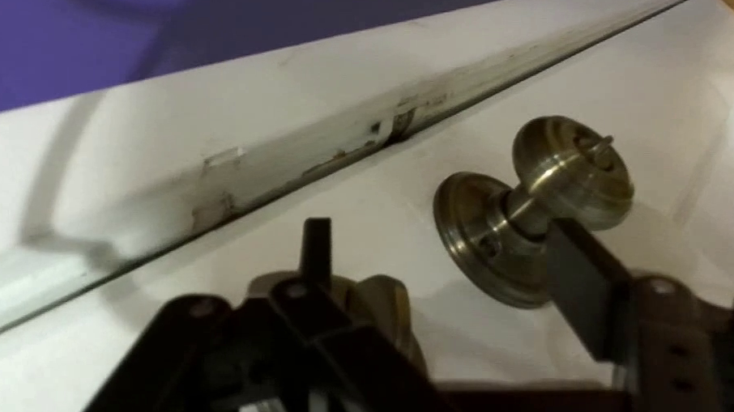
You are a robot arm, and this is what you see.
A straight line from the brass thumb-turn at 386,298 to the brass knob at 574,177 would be 9.2 cm long.
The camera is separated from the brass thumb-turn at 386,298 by 18.0 cm.
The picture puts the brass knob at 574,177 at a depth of 22.5 cm.
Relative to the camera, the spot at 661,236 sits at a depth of 36.1 cm.
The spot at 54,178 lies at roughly 15.1 cm from the camera.
